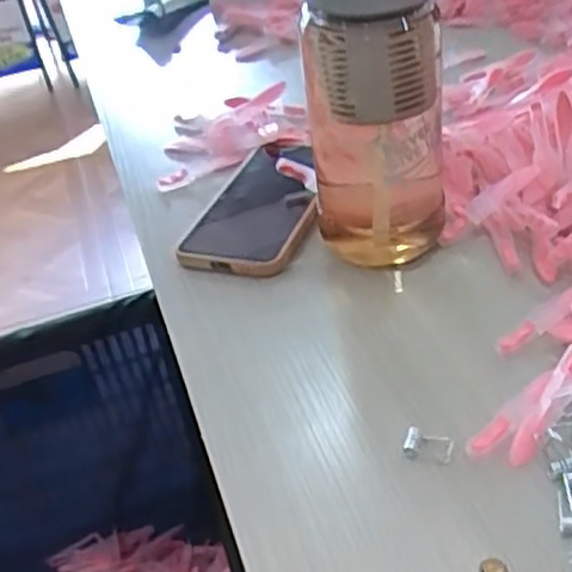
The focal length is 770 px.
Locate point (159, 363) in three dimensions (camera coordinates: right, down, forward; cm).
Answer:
(-17.8, 11.1, 111.3)

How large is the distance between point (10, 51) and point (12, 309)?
40.80 inches

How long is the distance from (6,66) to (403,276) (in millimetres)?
2133

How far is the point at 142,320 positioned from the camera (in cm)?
106.6

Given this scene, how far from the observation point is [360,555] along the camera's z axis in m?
0.332

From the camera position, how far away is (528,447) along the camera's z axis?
1.158ft

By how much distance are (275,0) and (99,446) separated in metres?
0.689

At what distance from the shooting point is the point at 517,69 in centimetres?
67.6

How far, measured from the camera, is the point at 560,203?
1.550ft

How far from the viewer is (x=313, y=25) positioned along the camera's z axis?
0.428 m

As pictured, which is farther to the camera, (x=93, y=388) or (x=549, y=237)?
(x=93, y=388)

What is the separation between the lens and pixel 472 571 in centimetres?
31.3

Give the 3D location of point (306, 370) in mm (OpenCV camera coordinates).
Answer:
(12, 48, 433)

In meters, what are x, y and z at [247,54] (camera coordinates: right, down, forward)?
(-0.038, -0.240, 0.817)

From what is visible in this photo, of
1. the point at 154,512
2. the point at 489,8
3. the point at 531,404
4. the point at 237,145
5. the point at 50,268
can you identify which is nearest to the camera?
the point at 531,404

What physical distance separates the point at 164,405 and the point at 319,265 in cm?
73.2

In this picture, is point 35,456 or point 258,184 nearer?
point 258,184

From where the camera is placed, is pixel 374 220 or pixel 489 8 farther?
pixel 489 8

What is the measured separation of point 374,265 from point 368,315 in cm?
4.7

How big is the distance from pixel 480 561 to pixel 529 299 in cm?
17.6

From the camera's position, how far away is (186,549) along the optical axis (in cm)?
112.3

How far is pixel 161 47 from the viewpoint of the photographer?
0.846m

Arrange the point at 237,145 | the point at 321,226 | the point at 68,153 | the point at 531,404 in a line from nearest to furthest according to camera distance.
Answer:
the point at 531,404
the point at 321,226
the point at 237,145
the point at 68,153
